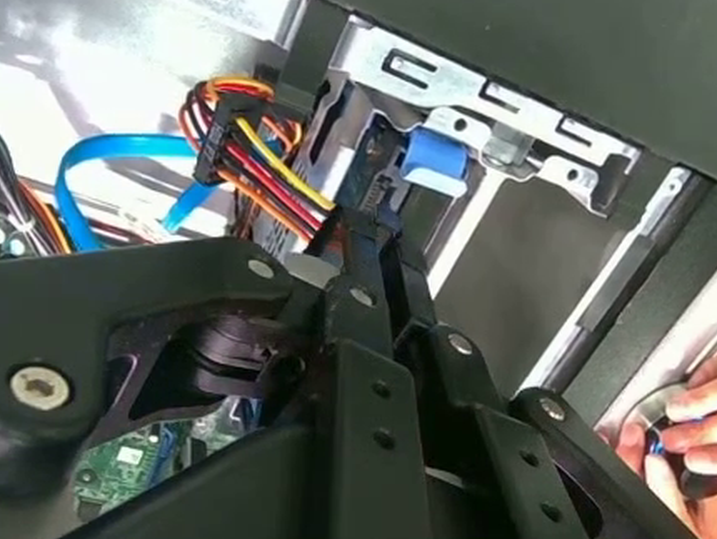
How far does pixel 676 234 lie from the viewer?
0.592 ft

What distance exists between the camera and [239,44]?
30.2cm

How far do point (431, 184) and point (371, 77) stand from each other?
0.120 feet

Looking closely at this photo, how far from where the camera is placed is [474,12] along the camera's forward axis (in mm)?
143

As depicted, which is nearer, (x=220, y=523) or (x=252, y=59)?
(x=220, y=523)

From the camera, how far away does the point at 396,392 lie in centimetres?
9.3

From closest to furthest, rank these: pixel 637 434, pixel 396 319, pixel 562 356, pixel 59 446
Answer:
pixel 59 446 < pixel 396 319 < pixel 562 356 < pixel 637 434

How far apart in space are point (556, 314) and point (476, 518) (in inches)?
5.67

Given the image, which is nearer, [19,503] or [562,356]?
[19,503]

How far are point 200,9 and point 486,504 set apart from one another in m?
0.109

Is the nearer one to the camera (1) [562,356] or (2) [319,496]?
(2) [319,496]

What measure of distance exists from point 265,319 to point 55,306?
37mm

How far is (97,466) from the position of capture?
0.387 m

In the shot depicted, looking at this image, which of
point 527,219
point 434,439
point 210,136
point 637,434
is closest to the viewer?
point 434,439

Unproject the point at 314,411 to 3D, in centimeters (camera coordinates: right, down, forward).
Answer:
(-0.6, 1.9, 8.9)

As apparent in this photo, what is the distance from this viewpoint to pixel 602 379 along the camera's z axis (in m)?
0.199

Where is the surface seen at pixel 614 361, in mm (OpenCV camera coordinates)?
(75, 27, 196)

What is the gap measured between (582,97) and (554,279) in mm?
89

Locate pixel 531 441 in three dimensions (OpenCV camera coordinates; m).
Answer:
(0.025, 0.025, 0.097)

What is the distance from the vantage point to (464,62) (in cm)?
14.9

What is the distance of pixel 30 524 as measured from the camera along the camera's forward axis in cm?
6.4

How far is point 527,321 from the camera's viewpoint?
0.780 ft
